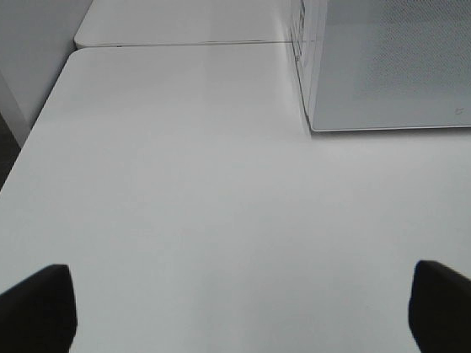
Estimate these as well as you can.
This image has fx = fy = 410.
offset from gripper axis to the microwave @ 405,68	Right by 175 mm and up by 30 mm.
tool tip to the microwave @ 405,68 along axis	349 mm.
